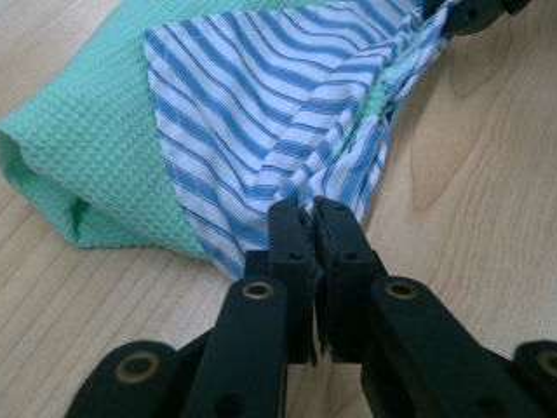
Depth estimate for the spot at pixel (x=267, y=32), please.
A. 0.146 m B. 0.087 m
A
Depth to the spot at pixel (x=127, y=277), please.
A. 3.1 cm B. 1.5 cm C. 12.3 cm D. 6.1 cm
C
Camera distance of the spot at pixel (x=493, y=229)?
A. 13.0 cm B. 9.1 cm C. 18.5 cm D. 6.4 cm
A
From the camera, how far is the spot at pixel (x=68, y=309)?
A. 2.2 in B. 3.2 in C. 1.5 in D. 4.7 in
D
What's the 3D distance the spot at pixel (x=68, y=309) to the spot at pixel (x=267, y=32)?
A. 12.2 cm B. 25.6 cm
A
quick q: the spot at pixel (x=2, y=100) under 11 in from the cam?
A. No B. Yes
B
